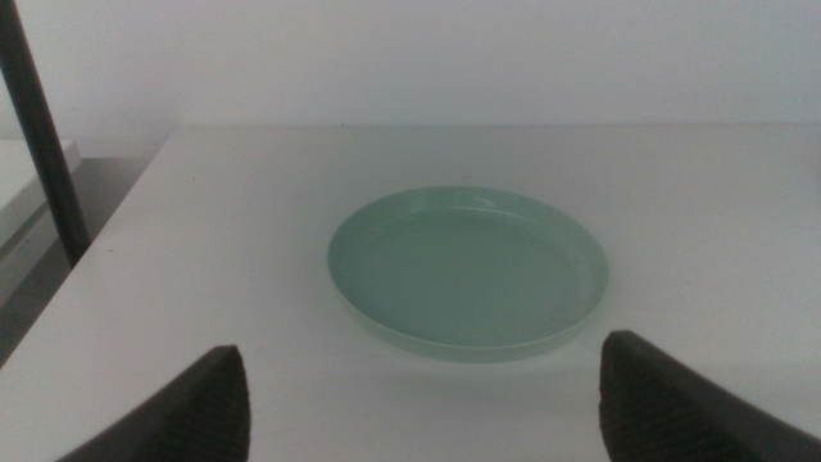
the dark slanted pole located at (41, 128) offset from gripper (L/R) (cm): 24 to the left
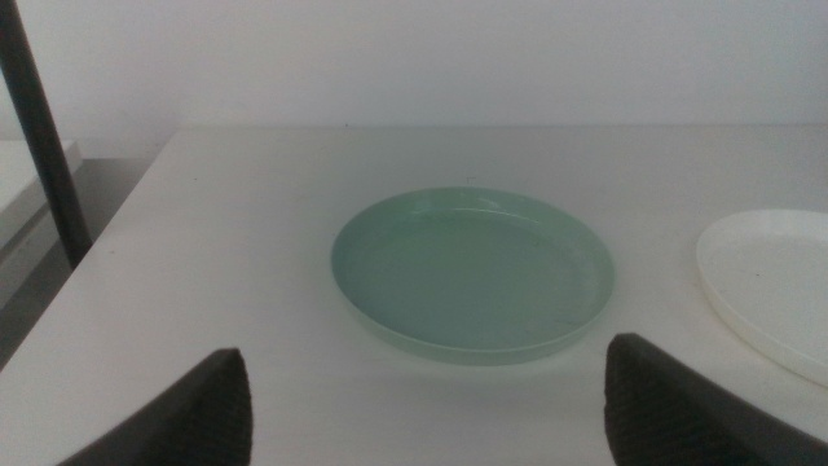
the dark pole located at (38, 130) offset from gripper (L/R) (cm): 24 to the left
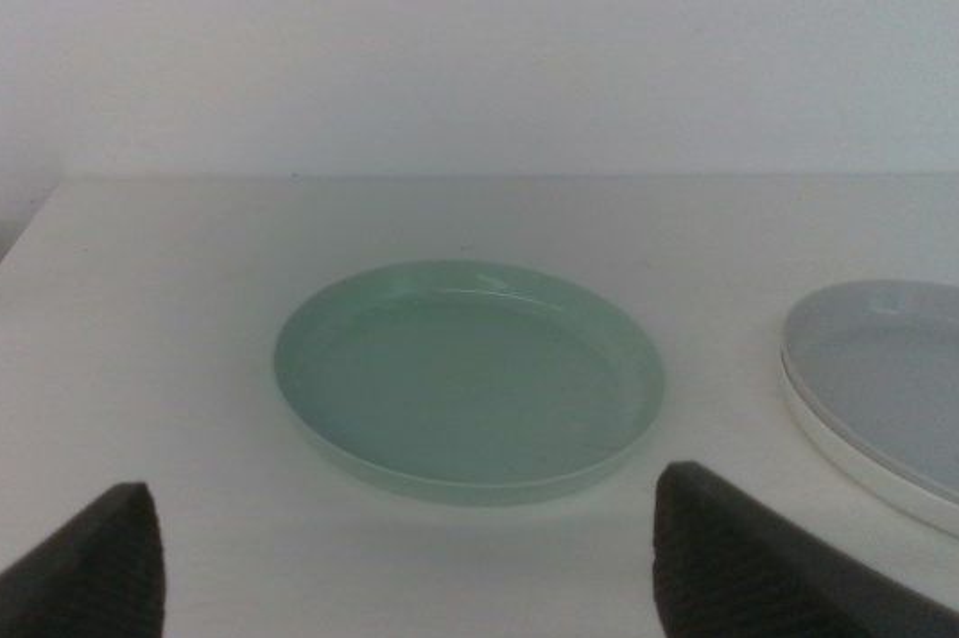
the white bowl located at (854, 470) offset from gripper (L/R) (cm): 19 to the right
